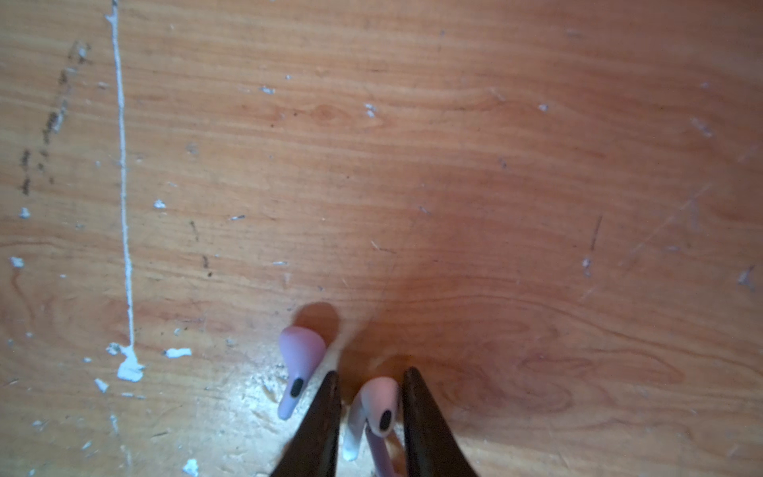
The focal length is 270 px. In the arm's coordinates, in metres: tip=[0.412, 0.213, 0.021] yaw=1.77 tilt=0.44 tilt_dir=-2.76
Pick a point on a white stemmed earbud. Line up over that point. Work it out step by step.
White stemmed earbud: pixel (300, 343)
Where the gripper would land: (369, 383)
Offset right in the image: about -0.022 m
Offset up in the image: about 0.016 m
Image right, in the arm's axes = (cos(yaw), sin(yaw)) = (cos(1.77), sin(1.77)) = (-0.198, 0.980)
Image up, in the arm's axes = (-sin(yaw), cos(yaw)) = (-0.980, -0.198)
Move = offset right * image right + offset up * image up = -0.022 * (-0.198, 0.980) + 0.016 * (-0.980, -0.198) = (-0.011, -0.025) m
New position = tip + move = (0.412, 0.213) + (-0.011, -0.025) = (0.401, 0.188) m
Length of the move = sqrt((-0.011)^2 + (-0.025)^2) = 0.027 m
Lined up before moving (within 0.02 m)? 0.027 >= 0.02, so no
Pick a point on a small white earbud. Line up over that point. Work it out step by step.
Small white earbud: pixel (374, 403)
Where the gripper would land: (369, 383)
Offset right in the image: about 0.002 m
Offset up in the image: about -0.005 m
Image right, in the arm's axes = (cos(yaw), sin(yaw)) = (cos(1.77), sin(1.77)) = (-0.198, 0.980)
Image up, in the arm's axes = (-sin(yaw), cos(yaw)) = (-0.980, -0.198)
Move = offset right * image right + offset up * image up = 0.002 * (-0.198, 0.980) + (-0.005) * (-0.980, -0.198) = (0.005, 0.003) m
New position = tip + move = (0.412, 0.213) + (0.005, 0.003) = (0.417, 0.216) m
Length of the move = sqrt(0.005^2 + 0.003^2) = 0.006 m
Lined up before moving (within 0.02 m)? 0.006 < 0.02, so yes
